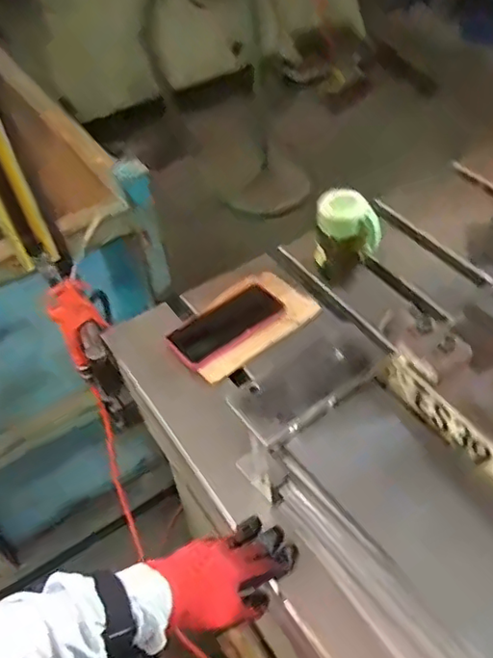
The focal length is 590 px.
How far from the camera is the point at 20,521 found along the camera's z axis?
57.34 inches

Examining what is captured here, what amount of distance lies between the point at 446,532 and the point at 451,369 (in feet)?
0.562

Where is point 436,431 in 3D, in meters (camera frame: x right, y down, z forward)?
(0.196, 0.105, 0.595)

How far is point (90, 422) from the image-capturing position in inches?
50.33

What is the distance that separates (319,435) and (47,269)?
515 mm

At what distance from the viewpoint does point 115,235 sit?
1062mm

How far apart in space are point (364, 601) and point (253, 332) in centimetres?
37.1

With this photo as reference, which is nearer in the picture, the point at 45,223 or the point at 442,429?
the point at 442,429

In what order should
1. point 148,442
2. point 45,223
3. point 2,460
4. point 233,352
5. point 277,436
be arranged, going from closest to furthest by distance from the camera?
point 277,436 < point 233,352 < point 45,223 < point 2,460 < point 148,442

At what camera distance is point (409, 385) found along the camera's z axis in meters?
0.603

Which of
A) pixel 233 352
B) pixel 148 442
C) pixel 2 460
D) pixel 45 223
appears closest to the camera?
pixel 233 352

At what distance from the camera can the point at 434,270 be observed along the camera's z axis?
98.6cm

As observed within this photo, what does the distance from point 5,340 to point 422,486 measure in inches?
31.13

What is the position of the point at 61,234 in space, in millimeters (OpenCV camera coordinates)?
(-298, -150, 978)

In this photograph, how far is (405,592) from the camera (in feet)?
1.953

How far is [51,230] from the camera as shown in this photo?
968 mm

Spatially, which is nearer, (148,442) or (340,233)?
(340,233)

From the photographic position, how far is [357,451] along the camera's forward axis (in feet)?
1.996

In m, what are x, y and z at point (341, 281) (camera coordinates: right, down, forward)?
(0.138, -0.067, 0.861)

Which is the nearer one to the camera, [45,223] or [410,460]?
[410,460]

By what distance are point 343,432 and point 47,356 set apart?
71.9 centimetres

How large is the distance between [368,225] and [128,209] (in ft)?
1.426

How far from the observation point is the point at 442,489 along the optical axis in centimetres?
59.8
